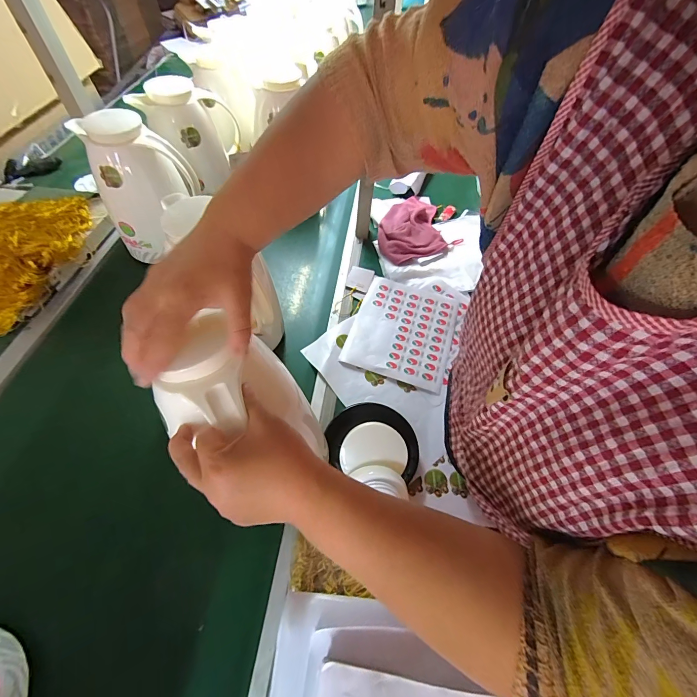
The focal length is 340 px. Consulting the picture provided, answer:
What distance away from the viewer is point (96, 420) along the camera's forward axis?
1.941 feet

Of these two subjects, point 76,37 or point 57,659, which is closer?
point 57,659

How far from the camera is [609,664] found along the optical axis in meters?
0.18

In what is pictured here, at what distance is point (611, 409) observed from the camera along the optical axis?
0.20 meters

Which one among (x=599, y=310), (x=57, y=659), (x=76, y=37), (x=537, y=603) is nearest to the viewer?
(x=599, y=310)

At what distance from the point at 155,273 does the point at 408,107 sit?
25.2cm

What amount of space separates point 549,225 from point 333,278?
0.53 metres

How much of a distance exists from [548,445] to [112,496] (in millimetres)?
627

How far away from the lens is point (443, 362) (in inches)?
24.14

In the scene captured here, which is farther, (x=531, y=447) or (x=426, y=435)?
(x=426, y=435)

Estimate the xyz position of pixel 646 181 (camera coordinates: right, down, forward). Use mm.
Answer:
(150, -84, 168)

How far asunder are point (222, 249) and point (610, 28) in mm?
280

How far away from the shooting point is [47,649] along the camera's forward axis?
1.301ft

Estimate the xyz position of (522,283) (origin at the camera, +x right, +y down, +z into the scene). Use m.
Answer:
(0.138, -0.052, 0.266)

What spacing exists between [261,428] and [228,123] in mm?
883

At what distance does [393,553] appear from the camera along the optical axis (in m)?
0.23

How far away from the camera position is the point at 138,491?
55.5cm

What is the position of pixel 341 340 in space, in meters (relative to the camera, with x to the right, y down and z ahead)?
(-0.012, -0.014, 0.628)

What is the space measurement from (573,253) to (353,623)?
36.5 cm

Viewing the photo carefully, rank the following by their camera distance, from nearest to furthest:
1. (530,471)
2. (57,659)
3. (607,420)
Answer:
1. (607,420)
2. (530,471)
3. (57,659)

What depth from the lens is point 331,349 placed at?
0.62 m

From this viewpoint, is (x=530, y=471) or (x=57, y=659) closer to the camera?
(x=530, y=471)

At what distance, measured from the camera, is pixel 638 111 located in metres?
0.18
